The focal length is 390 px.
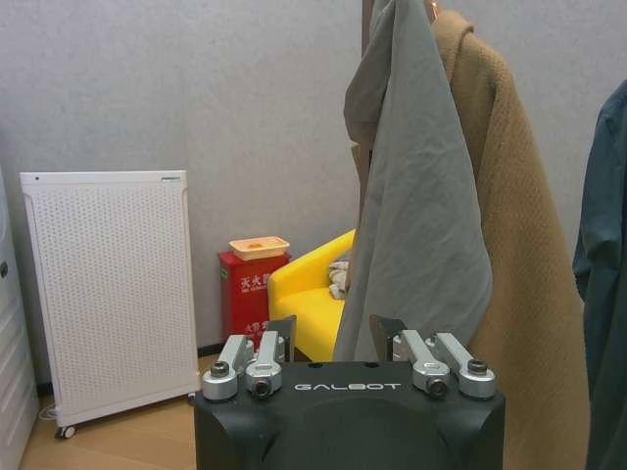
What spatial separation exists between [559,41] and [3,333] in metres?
2.54

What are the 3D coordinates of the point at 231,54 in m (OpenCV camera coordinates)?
(-0.432, -0.953, 1.970)

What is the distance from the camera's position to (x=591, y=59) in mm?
1634

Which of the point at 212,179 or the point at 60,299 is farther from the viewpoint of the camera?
the point at 212,179

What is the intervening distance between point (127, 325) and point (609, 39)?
230.2 cm

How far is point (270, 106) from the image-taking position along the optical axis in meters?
2.12

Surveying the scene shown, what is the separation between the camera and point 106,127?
1.75 meters

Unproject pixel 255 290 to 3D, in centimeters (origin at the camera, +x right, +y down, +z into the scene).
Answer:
(-31.7, 26.6, 202.1)

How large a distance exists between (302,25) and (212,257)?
1.37 m

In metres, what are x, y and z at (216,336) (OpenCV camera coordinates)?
(-0.560, 0.545, 2.161)

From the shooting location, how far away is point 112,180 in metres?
1.45

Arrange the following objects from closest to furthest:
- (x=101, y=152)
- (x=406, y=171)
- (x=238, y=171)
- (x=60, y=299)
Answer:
(x=406, y=171) → (x=60, y=299) → (x=101, y=152) → (x=238, y=171)

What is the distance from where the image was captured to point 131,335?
1582mm

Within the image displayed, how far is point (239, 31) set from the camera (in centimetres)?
197.0

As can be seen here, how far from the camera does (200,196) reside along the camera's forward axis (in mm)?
2014

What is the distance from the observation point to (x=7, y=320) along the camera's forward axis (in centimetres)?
137.5

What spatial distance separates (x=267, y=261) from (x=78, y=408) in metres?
1.03

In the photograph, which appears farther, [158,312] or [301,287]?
[301,287]

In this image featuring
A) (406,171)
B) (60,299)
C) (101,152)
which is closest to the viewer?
(406,171)

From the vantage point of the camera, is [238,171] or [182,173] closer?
[182,173]

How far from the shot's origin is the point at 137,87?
1.79 meters

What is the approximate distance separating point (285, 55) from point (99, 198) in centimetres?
127.0

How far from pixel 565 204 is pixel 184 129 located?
1861mm
